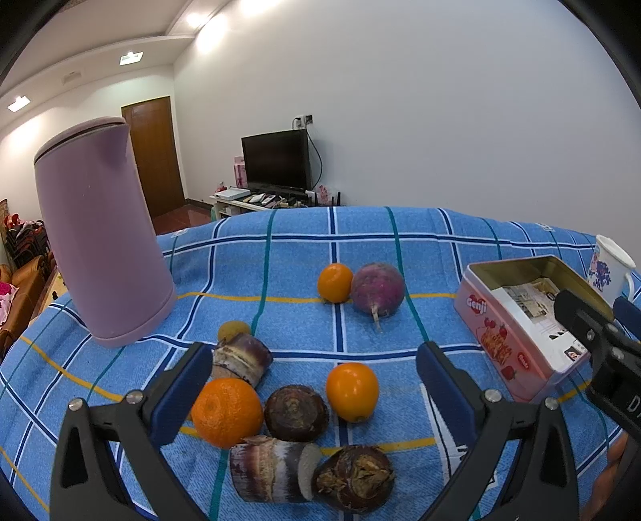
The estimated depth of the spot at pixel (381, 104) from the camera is 113.1 centimetres.
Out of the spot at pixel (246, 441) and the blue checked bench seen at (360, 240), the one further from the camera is the blue checked bench seen at (360, 240).
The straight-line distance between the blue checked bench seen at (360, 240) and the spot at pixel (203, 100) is 331.9 centimetres.
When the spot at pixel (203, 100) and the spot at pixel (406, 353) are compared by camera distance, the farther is the spot at pixel (203, 100).
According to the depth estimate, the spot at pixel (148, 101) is 259.0 centimetres from the camera.
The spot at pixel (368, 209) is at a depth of 31.6 centimetres.
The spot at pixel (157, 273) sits 23.6 centimetres from the camera.
